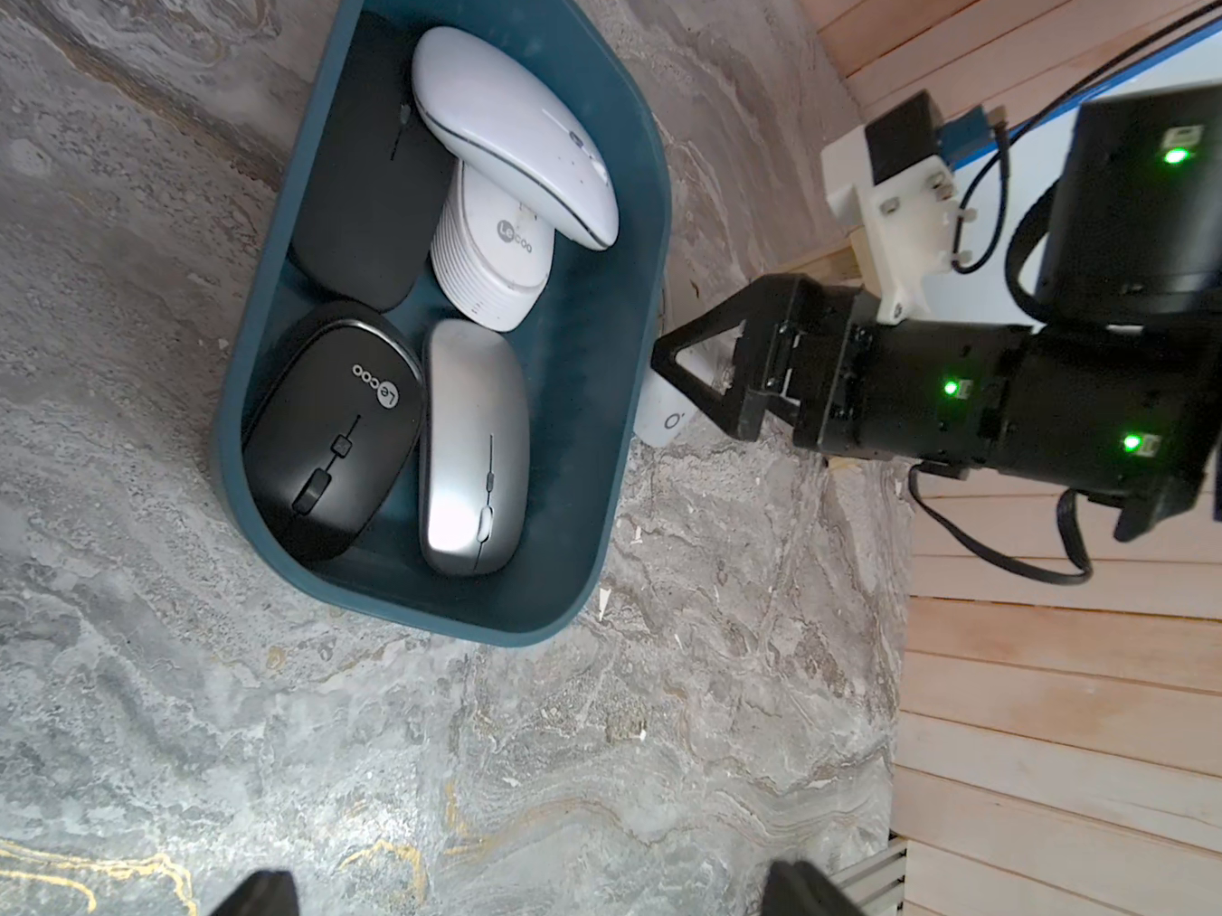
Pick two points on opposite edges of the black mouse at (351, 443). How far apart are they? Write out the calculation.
Real size ≈ 5.4 cm
Edges: (265, 398), (400, 469)
Size in pixels = sqrt((400 - 265)^2 + (469 - 398)^2) = 153 px
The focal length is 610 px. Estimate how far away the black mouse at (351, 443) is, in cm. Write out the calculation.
Distance from the camera = focal length * real size / size in pixels = 610 * 5.4 / 153 = 21.5 cm
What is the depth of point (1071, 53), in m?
0.56
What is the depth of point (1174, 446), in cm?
19.9
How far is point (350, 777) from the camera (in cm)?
26.3
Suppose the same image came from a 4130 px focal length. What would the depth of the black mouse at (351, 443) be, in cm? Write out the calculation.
Distance from the camera = focal length * real size / size in pixels = 4130 * 5.4 / 153 = 145.8 cm
